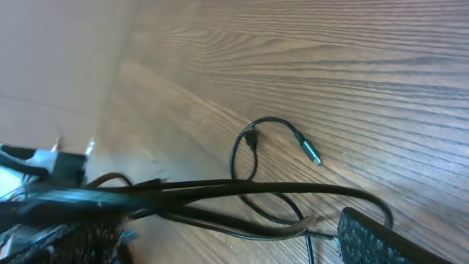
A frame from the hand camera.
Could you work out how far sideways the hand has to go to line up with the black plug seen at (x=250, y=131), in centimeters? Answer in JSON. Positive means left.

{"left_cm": -2.3}

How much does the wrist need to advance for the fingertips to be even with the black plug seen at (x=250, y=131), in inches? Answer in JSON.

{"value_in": 8.9}

